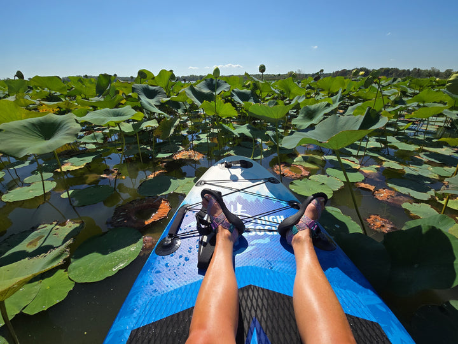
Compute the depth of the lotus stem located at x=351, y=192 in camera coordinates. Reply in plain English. It's roughly 86.1 centimetres from the lens.
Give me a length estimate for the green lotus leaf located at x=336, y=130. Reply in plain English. It's 44.4 centimetres long.
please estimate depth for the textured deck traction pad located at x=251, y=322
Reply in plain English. Estimated at 54.6 centimetres.
